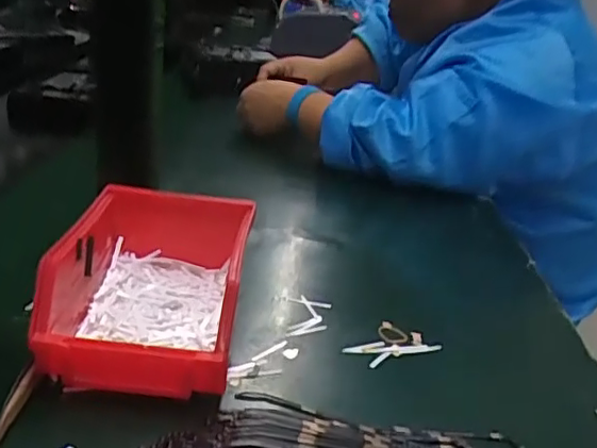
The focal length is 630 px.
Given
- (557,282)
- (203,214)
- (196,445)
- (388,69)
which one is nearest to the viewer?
(196,445)

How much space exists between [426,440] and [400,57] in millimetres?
699

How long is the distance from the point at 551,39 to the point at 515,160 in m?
0.139

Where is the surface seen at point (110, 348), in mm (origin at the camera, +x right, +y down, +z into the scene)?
(-100, 66, 334)

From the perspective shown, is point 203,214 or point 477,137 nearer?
point 203,214

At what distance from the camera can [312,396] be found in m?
0.374

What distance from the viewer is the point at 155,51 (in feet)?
1.808

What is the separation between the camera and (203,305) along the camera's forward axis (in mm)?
409

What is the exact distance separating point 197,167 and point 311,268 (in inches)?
10.75

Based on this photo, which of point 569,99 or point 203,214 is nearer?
point 203,214

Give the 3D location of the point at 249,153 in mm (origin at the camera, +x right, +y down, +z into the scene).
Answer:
(-64, -91, 818)

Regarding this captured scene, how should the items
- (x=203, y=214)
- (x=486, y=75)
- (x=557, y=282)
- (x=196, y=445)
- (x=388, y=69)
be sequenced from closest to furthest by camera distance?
1. (x=196, y=445)
2. (x=203, y=214)
3. (x=486, y=75)
4. (x=557, y=282)
5. (x=388, y=69)

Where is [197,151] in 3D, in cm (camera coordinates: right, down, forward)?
(-12.2, -8.7, 76.1)

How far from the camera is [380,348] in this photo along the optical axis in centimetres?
42.4

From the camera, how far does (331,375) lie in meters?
0.398

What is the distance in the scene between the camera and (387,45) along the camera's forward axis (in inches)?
40.47

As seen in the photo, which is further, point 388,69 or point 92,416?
point 388,69

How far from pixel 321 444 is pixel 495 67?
0.504m

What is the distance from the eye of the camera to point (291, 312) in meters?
0.455

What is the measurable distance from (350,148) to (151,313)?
0.451 metres

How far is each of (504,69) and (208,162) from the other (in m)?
0.352

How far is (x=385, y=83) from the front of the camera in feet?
3.299

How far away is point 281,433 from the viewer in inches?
13.26
